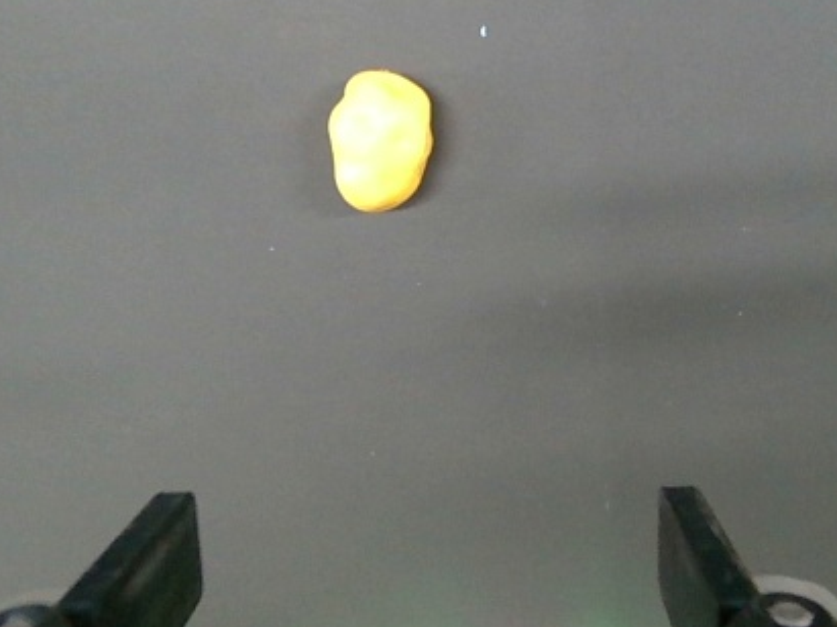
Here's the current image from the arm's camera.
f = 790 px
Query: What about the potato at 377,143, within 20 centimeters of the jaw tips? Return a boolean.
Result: False
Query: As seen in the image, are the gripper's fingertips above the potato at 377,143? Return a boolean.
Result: False
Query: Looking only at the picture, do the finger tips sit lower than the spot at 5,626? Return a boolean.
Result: False
